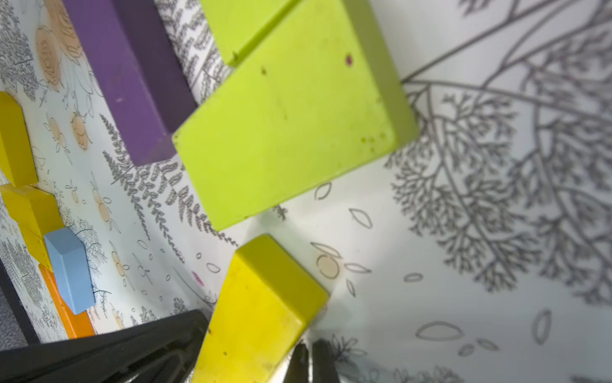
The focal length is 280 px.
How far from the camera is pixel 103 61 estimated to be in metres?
0.094

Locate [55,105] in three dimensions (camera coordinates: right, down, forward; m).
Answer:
(-0.147, -0.047, 0.167)

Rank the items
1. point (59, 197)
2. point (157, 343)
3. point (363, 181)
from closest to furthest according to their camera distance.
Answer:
point (363, 181)
point (157, 343)
point (59, 197)

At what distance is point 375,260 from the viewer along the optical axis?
7.4 cm

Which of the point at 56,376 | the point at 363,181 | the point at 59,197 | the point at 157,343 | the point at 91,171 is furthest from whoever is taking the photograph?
the point at 59,197

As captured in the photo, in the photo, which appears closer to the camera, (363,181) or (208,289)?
(363,181)

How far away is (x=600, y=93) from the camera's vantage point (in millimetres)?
44

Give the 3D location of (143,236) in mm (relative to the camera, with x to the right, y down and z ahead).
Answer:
(-86, 22, 149)

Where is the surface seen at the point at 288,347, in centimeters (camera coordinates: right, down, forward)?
(-0.5, 4.4, 8.4)

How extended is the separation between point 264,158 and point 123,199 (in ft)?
0.401

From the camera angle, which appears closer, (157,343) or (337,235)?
(337,235)

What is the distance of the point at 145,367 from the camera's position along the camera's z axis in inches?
4.34

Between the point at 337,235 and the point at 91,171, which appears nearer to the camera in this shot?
the point at 337,235

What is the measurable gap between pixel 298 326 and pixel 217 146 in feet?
0.166

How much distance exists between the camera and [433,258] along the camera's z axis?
6.5 centimetres

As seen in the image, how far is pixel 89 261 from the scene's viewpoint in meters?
0.214

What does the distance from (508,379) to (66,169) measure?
9.55 inches

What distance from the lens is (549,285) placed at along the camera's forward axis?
0.054 m

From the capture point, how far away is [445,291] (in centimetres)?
6.6

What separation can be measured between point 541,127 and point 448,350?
0.169ft

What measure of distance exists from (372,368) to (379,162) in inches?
2.34

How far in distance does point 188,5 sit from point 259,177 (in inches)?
2.29

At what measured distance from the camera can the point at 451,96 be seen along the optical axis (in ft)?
0.180
